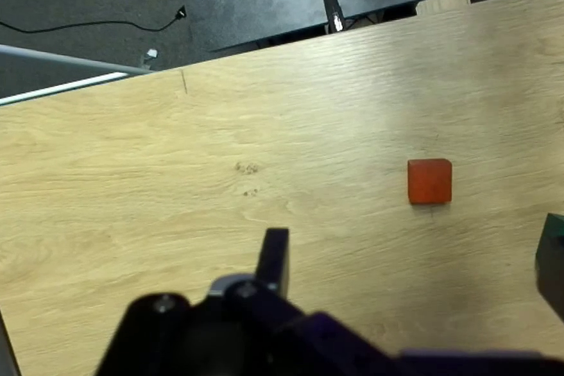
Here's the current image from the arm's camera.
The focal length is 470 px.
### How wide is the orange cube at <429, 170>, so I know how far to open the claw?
around 0.044m

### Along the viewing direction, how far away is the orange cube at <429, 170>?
around 0.485m

